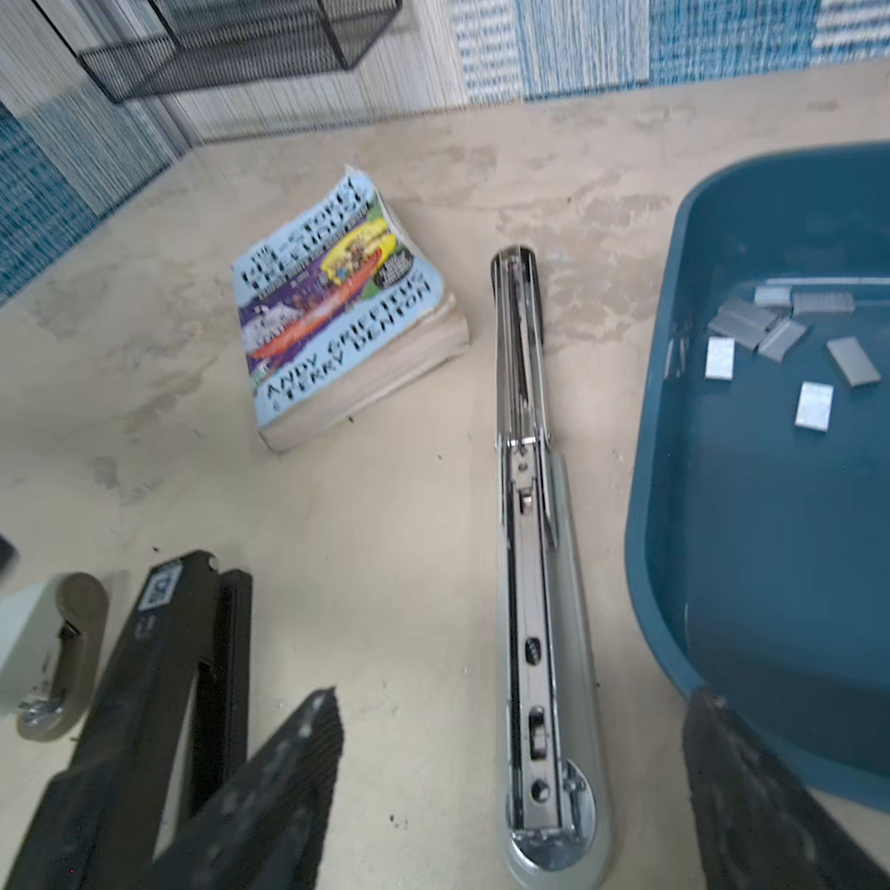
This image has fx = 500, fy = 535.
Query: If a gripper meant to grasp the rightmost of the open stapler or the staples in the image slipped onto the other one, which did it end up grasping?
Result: the open stapler
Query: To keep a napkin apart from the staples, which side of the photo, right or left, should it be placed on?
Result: left
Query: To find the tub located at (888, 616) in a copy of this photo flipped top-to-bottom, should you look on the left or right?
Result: right
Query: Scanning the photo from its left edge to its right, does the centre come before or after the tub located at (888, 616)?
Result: before
